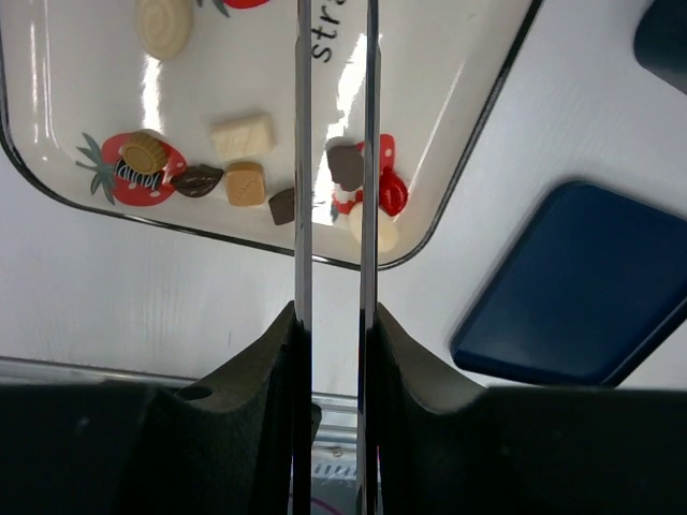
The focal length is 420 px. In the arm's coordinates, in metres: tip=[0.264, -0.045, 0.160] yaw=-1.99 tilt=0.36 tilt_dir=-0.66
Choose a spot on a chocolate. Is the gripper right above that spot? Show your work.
Chocolate: at (345, 158)
Going straight down, the gripper lands at: (316, 177)
Offset right in the picture: about 0.017 m
Offset up in the picture: about 0.016 m
Picture right, in the arm's axes = (cos(yaw), sin(yaw)) = (cos(-1.99), sin(-1.99)) = (-0.407, -0.913)
Picture up, in the arm's axes = (-sin(yaw), cos(yaw)) = (0.913, -0.407)
Move = offset right * picture right + offset up * picture up = 0.017 * (-0.407, -0.913) + 0.016 * (0.913, -0.407) = (0.008, -0.022) m
New position = tip + move = (0.264, -0.045) + (0.008, -0.022) = (0.272, -0.067) m
Distance to move = sqrt(0.008^2 + (-0.022)^2) = 0.023 m
Lined up (within 0.02 m)? 0.023 >= 0.02, so no
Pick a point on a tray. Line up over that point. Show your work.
Tray: at (84, 85)
Going straight down, the gripper lands at: (316, 177)
Offset right in the picture: about -0.129 m
Offset up in the picture: about 0.058 m
Picture right, in the arm's axes = (cos(yaw), sin(yaw)) = (cos(-1.99), sin(-1.99)) = (-0.407, -0.913)
Picture up, in the arm's axes = (-sin(yaw), cos(yaw)) = (0.913, -0.407)
Move = offset right * picture right + offset up * picture up = -0.129 * (-0.407, -0.913) + 0.058 * (0.913, -0.407) = (0.105, 0.094) m
New position = tip + move = (0.264, -0.045) + (0.105, 0.094) = (0.369, 0.049) m
Distance to move = sqrt(0.105^2 + 0.094^2) = 0.141 m
Lined up to begin with (within 0.02 m)? 0.141 >= 0.02, so no
